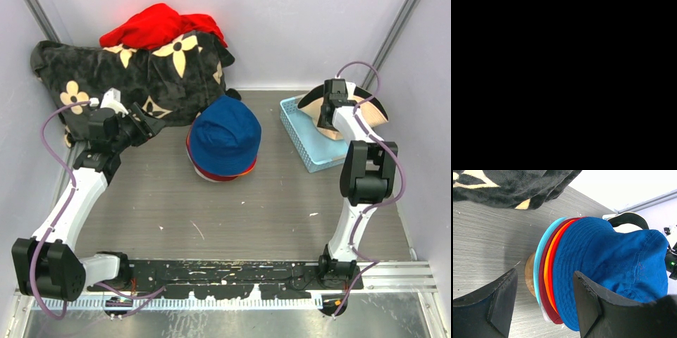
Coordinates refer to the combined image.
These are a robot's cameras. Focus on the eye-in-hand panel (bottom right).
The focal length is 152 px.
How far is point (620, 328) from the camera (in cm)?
5.7
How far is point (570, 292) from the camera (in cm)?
25.7
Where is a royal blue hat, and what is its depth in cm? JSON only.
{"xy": [615, 261], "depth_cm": 22.1}
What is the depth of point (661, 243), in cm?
22.5
